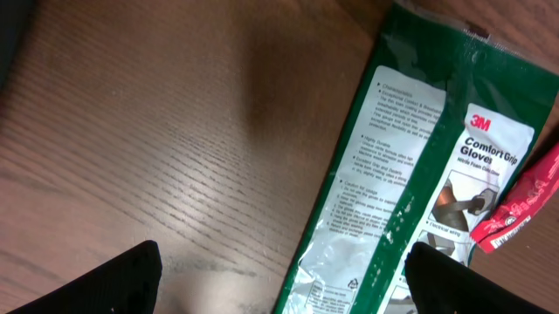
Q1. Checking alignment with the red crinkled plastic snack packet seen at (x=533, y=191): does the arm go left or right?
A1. I'd say right.

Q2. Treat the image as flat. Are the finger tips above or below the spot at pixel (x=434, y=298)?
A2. In the image, the finger tips are above the spot at pixel (x=434, y=298).

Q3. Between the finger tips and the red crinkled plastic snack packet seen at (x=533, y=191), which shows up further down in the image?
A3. The finger tips are further down in the image.

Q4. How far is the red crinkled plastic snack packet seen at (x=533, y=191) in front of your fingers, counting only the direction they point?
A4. Still 10.0 centimeters.

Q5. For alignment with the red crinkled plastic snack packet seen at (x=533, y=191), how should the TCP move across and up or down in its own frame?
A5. It's 18.1 centimeters to the right and 3.9 centimeters down.

